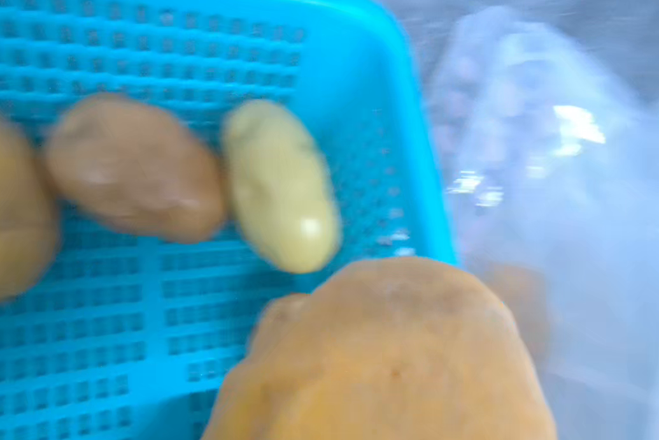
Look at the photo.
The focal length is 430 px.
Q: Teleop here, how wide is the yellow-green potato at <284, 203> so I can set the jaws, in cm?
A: That'd be about 5.4cm.
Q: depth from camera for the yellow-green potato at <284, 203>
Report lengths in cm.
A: About 22.3cm from the camera.
